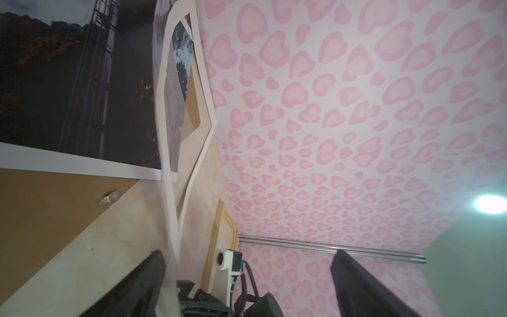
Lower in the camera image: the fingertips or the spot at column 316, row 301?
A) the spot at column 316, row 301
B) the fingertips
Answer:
A)
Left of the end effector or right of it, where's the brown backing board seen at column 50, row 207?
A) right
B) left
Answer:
B)
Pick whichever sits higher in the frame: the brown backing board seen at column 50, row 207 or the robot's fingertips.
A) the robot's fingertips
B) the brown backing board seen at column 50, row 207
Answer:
B)
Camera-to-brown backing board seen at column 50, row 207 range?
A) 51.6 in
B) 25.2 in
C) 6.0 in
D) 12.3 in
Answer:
C)
